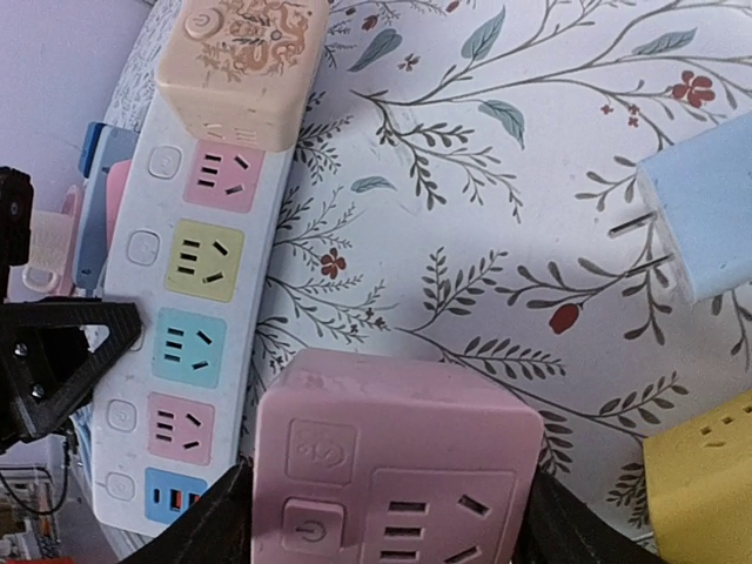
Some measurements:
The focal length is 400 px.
**Which is nearer the left edge of the frame, the pink plug at pixel (393,461) or the white power strip?**
The white power strip.

**If a horizontal line sweeps up the photo from its bottom edge, which would it touch first, the white power strip or the beige plug at pixel (239,65)?**
The white power strip.

**Which side of the beige plug at pixel (239,65), left or right in the camera view, faces away from the pink plug at pixel (393,461)?**
Left.

**Would the white power strip need a longer hook than the pink plug at pixel (393,461) to pull it in to the camera?**
Yes.

**If this photo were mirrored side-to-side, on which side of centre would the white power strip be: right or left?**
Right.

